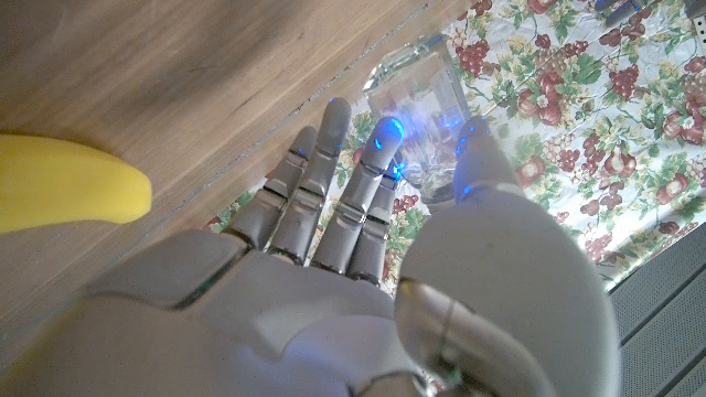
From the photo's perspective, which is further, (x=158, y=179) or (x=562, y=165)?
(x=562, y=165)

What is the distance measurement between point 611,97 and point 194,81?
0.947 metres

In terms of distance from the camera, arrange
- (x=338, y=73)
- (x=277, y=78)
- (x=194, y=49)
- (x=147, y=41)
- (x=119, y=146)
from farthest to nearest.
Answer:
1. (x=338, y=73)
2. (x=277, y=78)
3. (x=119, y=146)
4. (x=194, y=49)
5. (x=147, y=41)

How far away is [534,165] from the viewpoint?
0.650 m

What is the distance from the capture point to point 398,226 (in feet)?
2.107

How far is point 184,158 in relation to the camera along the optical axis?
22.8cm

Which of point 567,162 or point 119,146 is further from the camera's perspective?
point 567,162

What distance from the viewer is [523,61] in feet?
2.095

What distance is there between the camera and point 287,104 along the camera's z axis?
296 mm

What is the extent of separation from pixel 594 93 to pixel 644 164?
0.768 feet

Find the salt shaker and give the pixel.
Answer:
[425, 110]

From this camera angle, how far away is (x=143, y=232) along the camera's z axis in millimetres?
325

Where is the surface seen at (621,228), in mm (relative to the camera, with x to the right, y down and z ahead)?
(734, 56, 686)

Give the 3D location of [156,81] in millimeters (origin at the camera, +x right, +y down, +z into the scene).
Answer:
(-108, -62, 132)

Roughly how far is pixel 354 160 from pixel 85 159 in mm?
524

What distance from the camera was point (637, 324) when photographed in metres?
1.236

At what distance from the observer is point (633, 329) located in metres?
1.236

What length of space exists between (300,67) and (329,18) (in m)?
0.053
